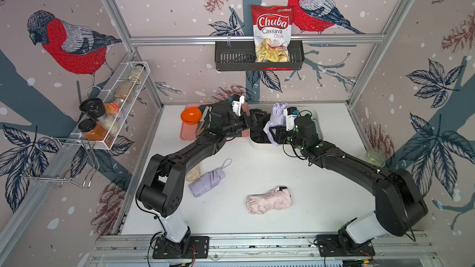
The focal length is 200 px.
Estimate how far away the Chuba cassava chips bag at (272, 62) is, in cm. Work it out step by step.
Real size ≈ 14.5 cm
Edges: (255, 62), (288, 61)
Size in the image = √((288 - 255)² + (62 - 61)²) = 33 px
Depth = focal length · real size / size in the image = 200 · 14.5 / 33 = 87.9 cm
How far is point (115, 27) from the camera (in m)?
0.87
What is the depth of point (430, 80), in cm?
73.2
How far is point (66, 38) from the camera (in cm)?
65.4
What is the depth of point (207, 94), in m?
1.25
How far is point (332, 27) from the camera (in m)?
0.94
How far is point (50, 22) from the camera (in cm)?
60.0
